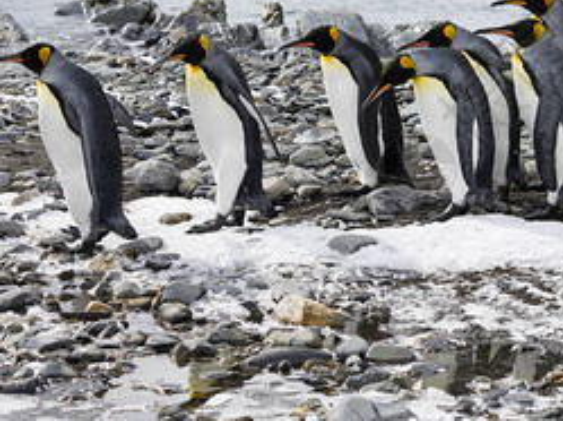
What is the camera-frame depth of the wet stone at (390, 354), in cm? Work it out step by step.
Opposite edges: (364, 353), (416, 355)
True size parallel to the image plane: about 15.3 cm
Apparent size = sqrt((416 - 364)^2 + (355 - 353)^2) = 52 px
Focal length: about 3200 px
Depth = focal length * true size / apparent size = 3200 * 15.3 / 52 = 941.5 cm
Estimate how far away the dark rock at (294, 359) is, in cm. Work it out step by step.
Opposite edges: (247, 358), (331, 356)
True size parallel to the image plane: about 25.1 cm
Apparent size = sqrt((331 - 247)^2 + (358 - 356)^2) = 84 px
Depth = focal length * true size / apparent size = 3200 * 25.1 / 84 = 956.2 cm
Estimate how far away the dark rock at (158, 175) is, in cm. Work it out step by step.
Opposite edges: (128, 176), (180, 176)
True size parallel to the image plane: about 22.4 cm
Apparent size = 180 - 128 = 52 px
Depth = focal length * true size / apparent size = 3200 * 22.4 / 52 = 1378.5 cm
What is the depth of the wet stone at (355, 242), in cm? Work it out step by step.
Opposite edges: (328, 247), (376, 239)
True size parallel to the image plane: about 17.8 cm
Apparent size = sqrt((376 - 328)^2 + (247 - 239)^2) = 49 px
Depth = focal length * true size / apparent size = 3200 * 17.8 / 49 = 1162.4 cm
